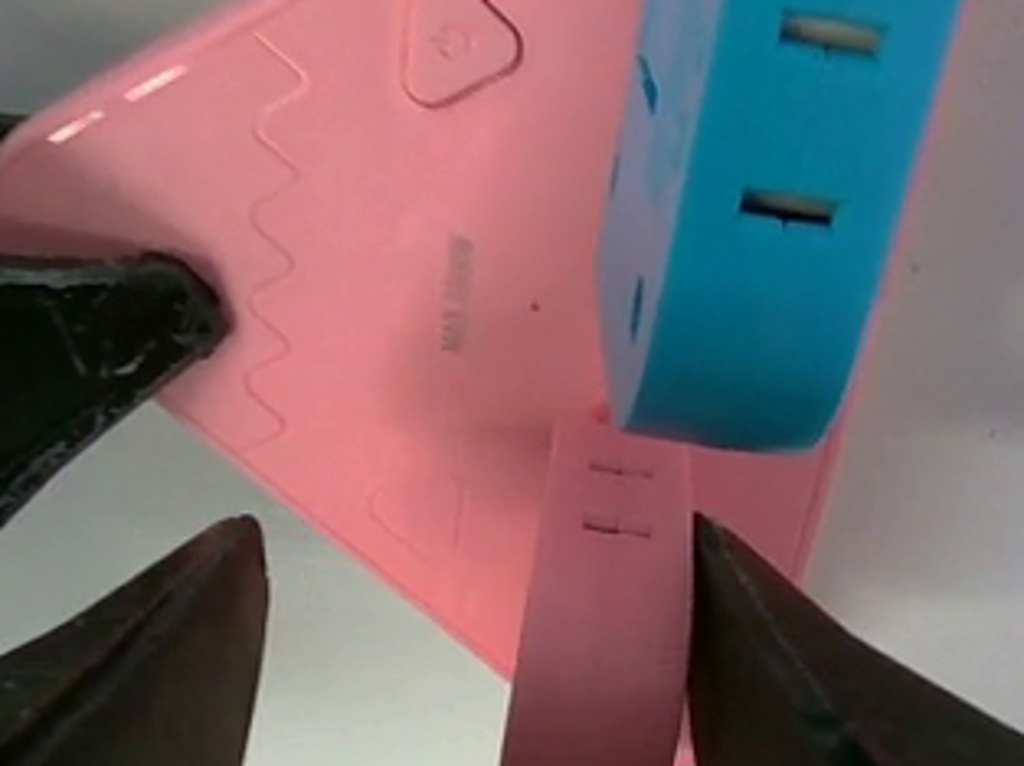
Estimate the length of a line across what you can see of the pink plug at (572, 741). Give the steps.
Physical size ≈ 1.7 cm
Edges: (504, 731), (675, 757)
Size in the image = √((675 − 504)² + (757 − 731)²) = 173 px
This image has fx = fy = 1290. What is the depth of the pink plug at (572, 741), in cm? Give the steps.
Depth = focal length × physical size ÷ size in the image = 1290 × 1.7 ÷ 173 = 12.7 cm
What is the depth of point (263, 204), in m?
0.159
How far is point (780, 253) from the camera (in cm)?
10.7
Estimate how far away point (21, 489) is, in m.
0.162
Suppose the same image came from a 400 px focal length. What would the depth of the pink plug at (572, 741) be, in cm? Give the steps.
Depth = focal length × physical size ÷ size in the image = 400 × 1.7 ÷ 173 = 3.9 cm
